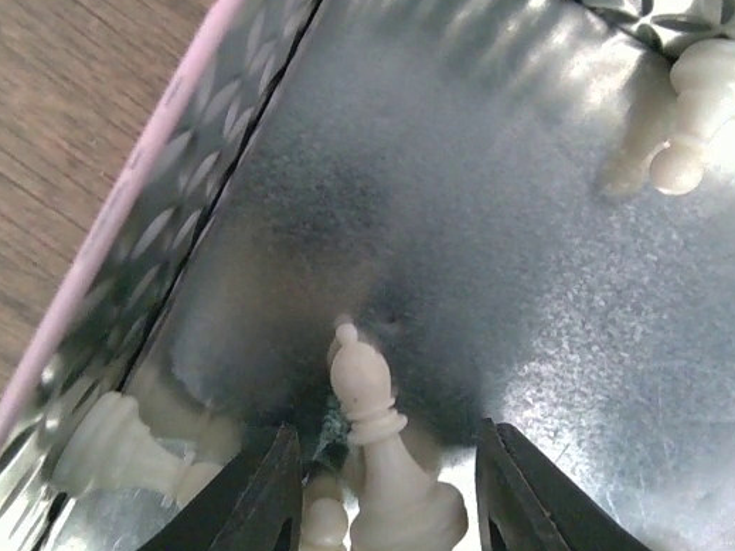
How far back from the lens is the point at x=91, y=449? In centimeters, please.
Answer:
8.1 centimeters
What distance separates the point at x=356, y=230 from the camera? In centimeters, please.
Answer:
9.8 centimeters
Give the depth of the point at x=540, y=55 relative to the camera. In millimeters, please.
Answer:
97 millimeters
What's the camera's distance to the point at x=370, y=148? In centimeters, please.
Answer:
9.6 centimeters
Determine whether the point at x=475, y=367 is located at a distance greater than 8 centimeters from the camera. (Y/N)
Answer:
Y
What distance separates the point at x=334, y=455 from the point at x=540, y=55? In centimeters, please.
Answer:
8.0 centimeters
